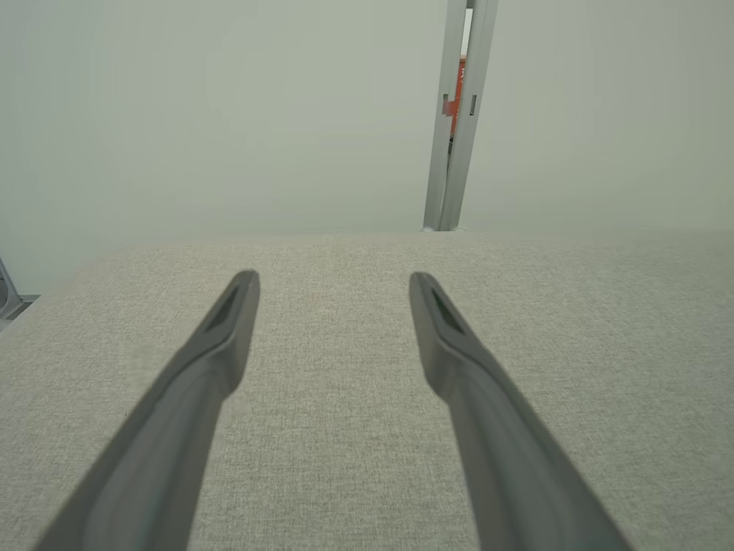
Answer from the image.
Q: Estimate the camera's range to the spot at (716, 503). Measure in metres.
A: 0.210 m
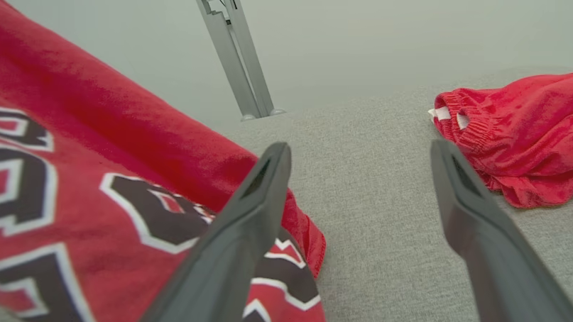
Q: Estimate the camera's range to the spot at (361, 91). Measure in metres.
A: 0.761 m
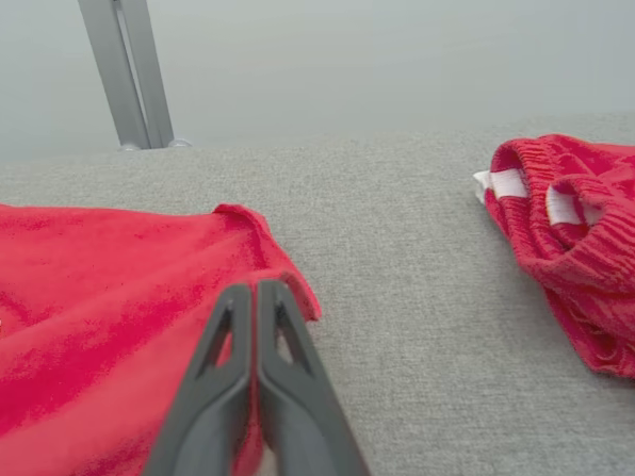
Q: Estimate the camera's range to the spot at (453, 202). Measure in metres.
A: 0.298 m
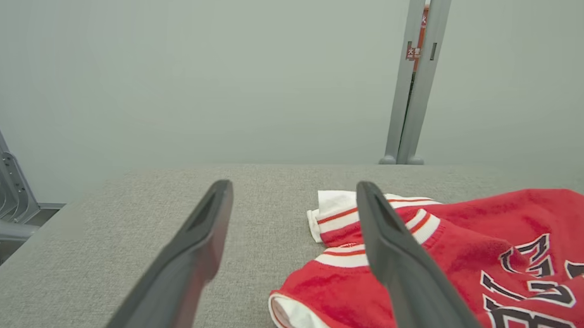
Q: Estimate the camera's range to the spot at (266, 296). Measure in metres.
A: 0.241 m
